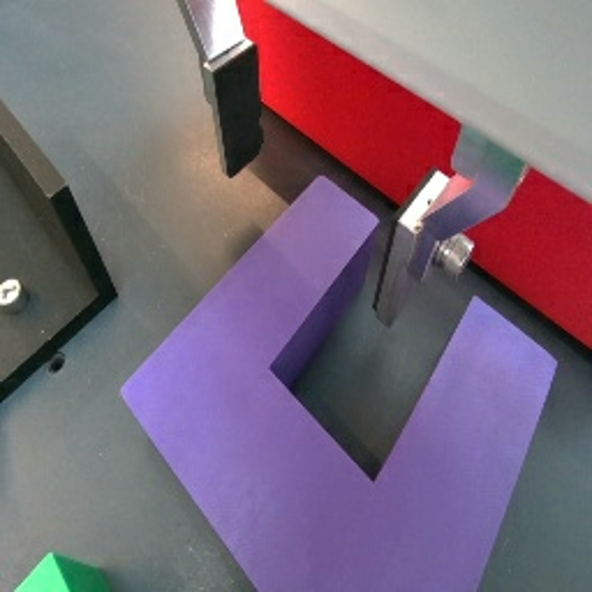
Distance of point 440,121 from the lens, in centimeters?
14.7 cm, roughly.

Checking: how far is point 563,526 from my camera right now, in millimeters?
Around 123 mm.

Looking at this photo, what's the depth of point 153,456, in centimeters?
Looks like 12.9 cm.

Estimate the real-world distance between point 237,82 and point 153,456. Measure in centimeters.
~11.6 cm

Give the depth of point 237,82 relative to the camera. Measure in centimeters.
Depth: 15.0 cm.

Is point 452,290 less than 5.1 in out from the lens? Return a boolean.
False

